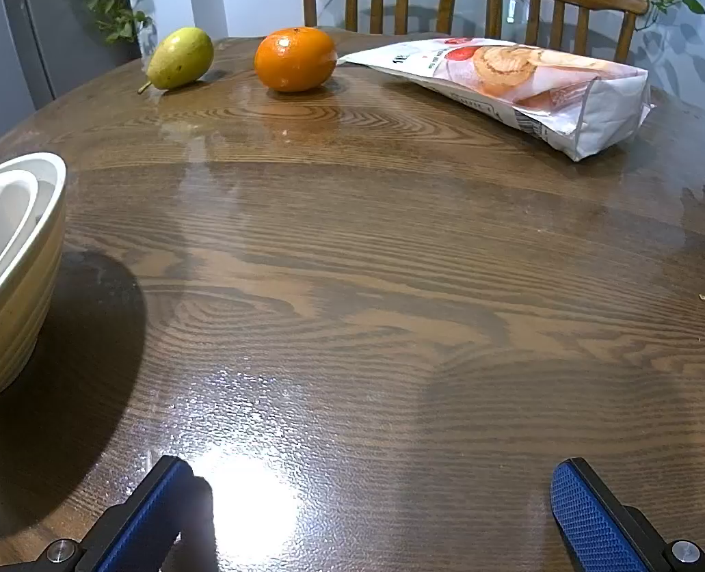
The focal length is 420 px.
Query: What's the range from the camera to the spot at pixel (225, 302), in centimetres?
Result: 15.5 cm or so.
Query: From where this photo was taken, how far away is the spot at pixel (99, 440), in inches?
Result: 4.6 in.
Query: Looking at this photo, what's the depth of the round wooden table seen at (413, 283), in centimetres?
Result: Approximately 15.8 cm.
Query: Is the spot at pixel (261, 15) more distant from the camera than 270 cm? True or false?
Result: false
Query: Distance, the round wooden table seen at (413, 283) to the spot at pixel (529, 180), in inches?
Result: The distance is about 4.1 in.
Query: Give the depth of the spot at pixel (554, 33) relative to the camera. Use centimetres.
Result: That's 86.0 cm.
